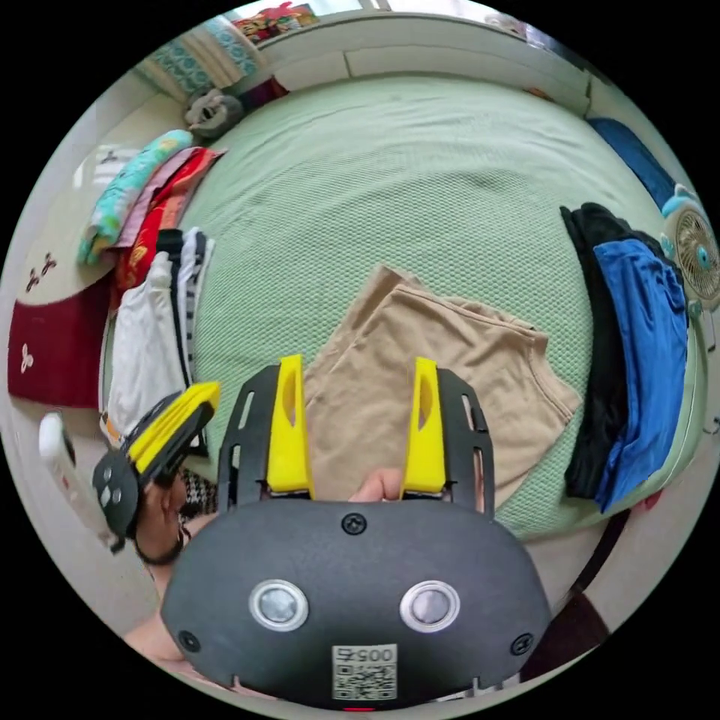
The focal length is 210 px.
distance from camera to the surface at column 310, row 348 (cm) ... 31
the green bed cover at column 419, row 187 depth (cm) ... 29
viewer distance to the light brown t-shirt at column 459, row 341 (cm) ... 25
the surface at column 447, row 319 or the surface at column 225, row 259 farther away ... surface at column 225, row 259
